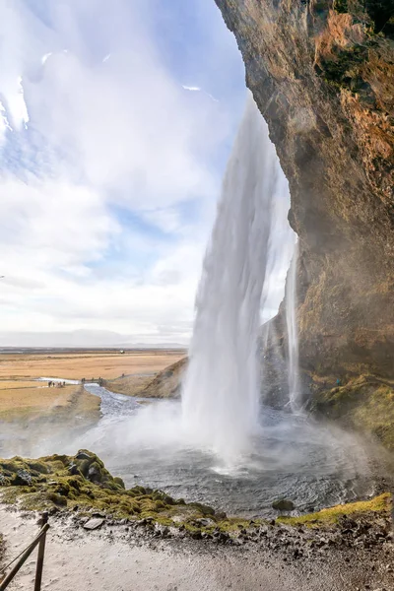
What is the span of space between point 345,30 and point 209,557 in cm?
1618

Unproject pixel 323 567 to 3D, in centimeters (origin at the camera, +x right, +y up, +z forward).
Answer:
(319, -686, 797)

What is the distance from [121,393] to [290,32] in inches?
2033

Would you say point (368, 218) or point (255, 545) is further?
point (368, 218)

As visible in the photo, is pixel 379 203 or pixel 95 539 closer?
pixel 95 539

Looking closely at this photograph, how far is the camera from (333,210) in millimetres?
24438

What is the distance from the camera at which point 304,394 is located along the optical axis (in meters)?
40.4

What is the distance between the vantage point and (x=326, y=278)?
32562 millimetres

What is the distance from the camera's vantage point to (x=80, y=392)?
47.7 m

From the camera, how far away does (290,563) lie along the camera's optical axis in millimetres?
8242

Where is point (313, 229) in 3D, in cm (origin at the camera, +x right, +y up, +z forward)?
(1053, 591, 2856)

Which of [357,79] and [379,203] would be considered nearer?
[357,79]

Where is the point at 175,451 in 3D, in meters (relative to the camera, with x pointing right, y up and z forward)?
(-1.45, -10.71, 21.72)

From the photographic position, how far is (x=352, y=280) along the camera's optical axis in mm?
27922

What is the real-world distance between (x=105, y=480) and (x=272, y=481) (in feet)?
27.9

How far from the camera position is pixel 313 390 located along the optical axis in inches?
1553

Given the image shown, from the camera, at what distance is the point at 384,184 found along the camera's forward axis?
14.8 m

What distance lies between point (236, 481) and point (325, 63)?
19135mm

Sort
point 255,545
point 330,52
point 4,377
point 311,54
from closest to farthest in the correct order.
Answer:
point 255,545 → point 330,52 → point 311,54 → point 4,377

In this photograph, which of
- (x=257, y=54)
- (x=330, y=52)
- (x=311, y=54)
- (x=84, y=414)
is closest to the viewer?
(x=330, y=52)

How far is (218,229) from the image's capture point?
34438 millimetres

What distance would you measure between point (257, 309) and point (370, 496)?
1918 cm

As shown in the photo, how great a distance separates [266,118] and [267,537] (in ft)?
91.2
